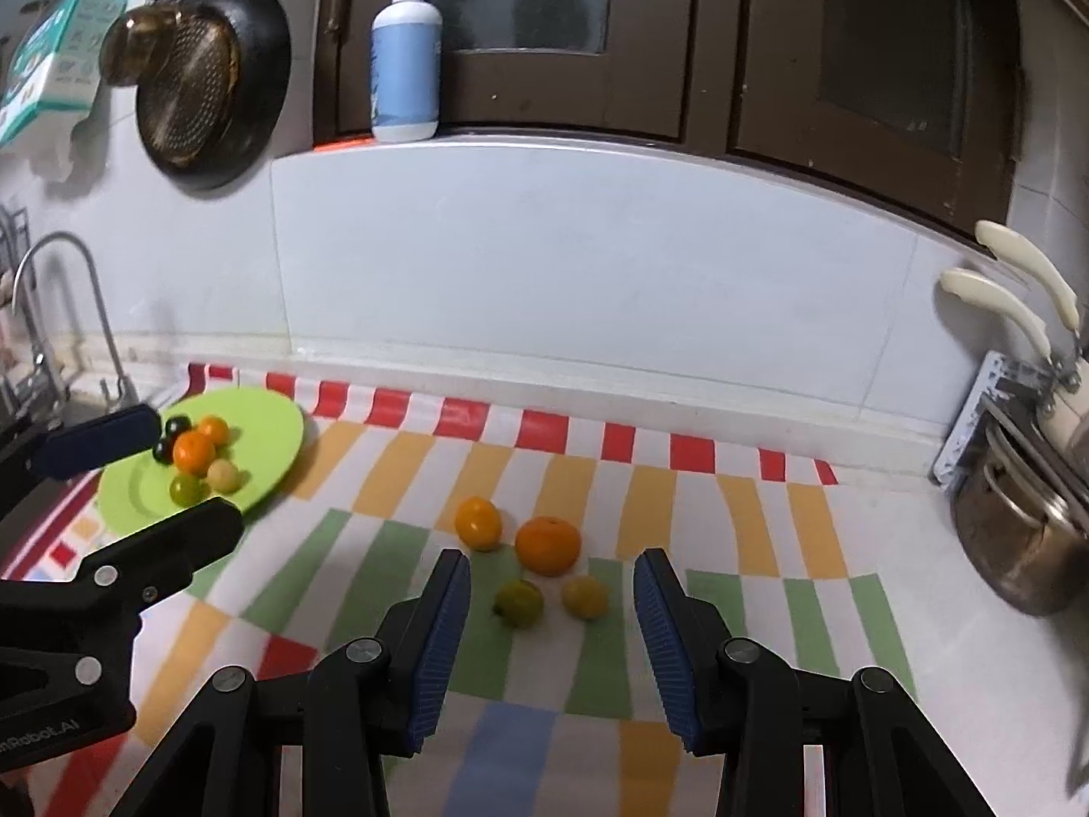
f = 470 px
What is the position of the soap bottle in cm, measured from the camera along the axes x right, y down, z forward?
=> (-12.7, -27.1, 30.6)
